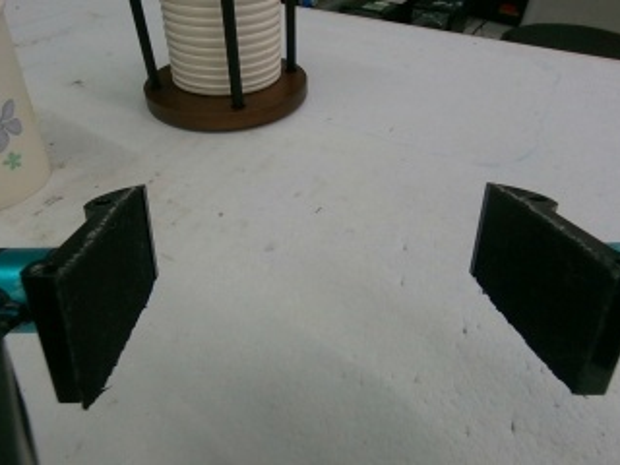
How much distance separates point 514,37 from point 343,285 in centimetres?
109.7

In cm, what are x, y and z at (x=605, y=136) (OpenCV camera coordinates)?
(16.7, -5.4, 24.9)

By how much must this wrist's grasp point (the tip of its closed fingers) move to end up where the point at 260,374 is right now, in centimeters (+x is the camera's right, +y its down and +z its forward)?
(-1.7, 3.8, 1.9)

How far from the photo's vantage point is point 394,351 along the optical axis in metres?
0.140

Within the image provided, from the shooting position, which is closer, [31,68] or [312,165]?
[312,165]

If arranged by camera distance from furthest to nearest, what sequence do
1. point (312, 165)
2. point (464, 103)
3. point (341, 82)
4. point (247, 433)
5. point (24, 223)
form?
1. point (341, 82)
2. point (464, 103)
3. point (312, 165)
4. point (24, 223)
5. point (247, 433)

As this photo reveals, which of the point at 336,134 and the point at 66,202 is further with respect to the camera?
the point at 336,134

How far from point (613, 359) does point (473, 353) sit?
2.66 inches

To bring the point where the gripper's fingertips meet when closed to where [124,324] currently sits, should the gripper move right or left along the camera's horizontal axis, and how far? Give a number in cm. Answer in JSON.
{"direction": "left", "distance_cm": 4.1}

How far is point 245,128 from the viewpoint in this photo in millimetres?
246

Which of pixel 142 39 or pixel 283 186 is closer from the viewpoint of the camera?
pixel 283 186

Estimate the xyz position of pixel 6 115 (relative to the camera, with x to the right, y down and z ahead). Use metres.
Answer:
(-0.131, -0.051, 0.172)

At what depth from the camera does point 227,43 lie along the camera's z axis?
0.217 meters

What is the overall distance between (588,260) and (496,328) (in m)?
0.080

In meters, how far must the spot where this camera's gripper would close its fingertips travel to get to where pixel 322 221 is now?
0.075

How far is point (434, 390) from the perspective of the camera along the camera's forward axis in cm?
13.1

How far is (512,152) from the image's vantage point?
0.768ft

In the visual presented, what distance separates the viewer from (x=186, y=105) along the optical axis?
24.4 centimetres

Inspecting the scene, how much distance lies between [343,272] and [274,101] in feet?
0.431

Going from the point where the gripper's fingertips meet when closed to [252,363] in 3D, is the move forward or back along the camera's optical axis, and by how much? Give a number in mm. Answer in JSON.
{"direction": "forward", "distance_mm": 22}

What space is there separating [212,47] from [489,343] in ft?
0.662

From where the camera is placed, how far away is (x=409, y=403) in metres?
0.127

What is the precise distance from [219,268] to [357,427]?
78 mm

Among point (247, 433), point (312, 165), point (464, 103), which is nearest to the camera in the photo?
point (247, 433)

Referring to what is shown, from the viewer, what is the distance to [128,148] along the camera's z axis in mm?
228

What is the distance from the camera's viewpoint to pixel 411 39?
36.5 centimetres

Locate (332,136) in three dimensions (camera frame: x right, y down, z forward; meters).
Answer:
(0.012, -0.055, 0.242)
